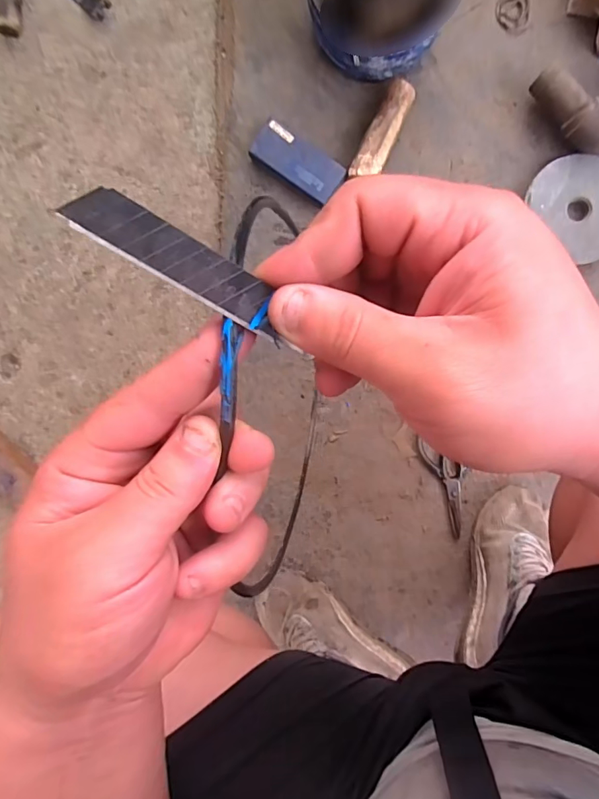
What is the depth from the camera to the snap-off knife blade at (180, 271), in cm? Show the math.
Opposite edges: (58, 209), (301, 351)
Actual size parallel to the image plane ≈ 9.8 cm
Apparent size = √((301 − 58)² + (351 − 209)²) = 281 px
Focal length ≈ 460 px
Distance from the camera = focal length × actual size ÷ apparent size = 460 × 9.8 ÷ 281 = 16.0 cm
